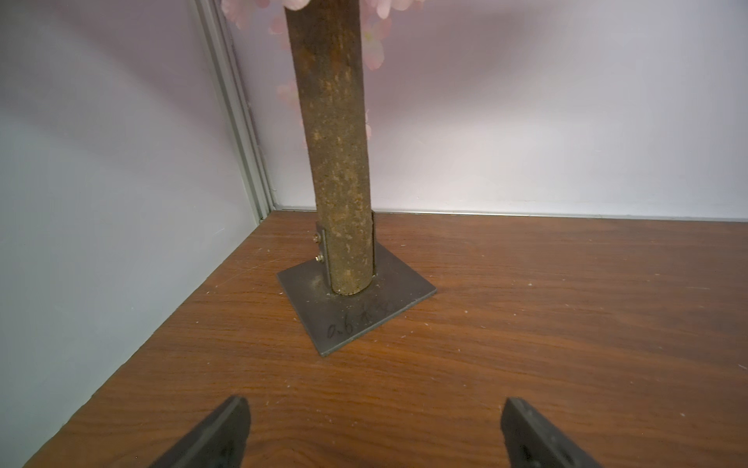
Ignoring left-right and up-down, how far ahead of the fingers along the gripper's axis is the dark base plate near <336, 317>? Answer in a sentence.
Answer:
The axial distance from the jaws to the dark base plate near <336, 317> is 14 cm.
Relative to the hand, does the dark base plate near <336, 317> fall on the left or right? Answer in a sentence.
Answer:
To reach the dark base plate near <336, 317>, the hand has to go left.
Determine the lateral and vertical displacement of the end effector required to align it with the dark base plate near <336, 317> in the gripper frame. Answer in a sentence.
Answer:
In the gripper's own frame, pointing the fingers straight at the dark base plate near <336, 317> calls for a shift of 4 cm left and 9 cm down.
